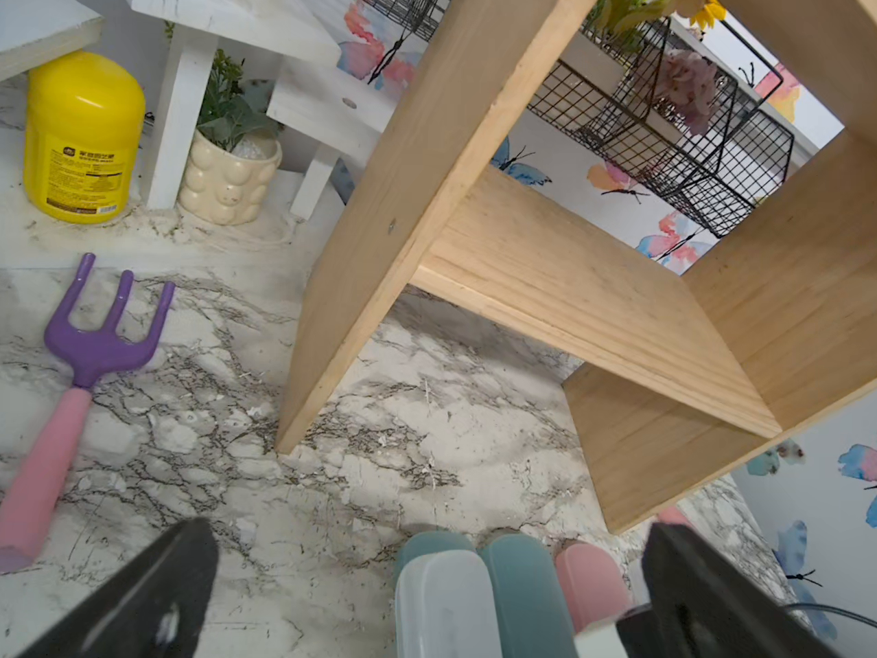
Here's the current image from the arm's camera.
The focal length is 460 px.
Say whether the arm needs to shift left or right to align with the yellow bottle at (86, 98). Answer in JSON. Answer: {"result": "left"}
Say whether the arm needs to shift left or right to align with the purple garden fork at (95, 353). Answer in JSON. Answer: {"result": "left"}
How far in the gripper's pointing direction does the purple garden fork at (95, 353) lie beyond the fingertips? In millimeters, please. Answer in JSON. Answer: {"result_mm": 220}
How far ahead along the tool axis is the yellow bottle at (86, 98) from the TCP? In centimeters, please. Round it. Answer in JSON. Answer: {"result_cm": 29}
